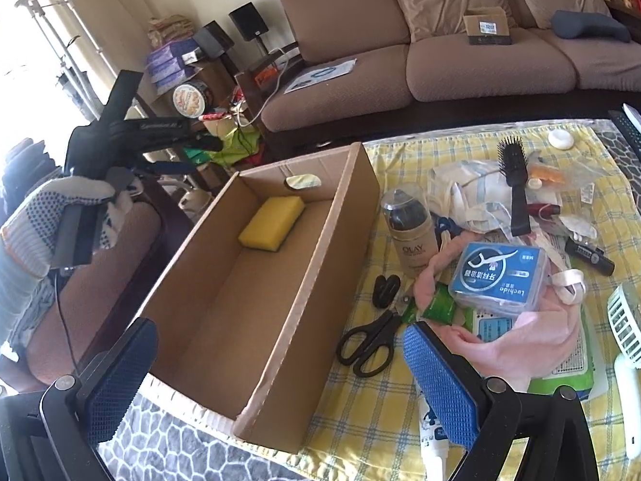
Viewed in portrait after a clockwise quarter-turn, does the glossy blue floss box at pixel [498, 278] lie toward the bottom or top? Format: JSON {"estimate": "bottom"}
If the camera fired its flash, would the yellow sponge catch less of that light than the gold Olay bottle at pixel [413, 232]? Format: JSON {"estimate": "yes"}
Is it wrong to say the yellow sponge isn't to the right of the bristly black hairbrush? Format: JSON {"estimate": "no"}
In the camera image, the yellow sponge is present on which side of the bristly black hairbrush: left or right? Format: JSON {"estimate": "left"}
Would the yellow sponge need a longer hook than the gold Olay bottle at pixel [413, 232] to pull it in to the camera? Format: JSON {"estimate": "yes"}
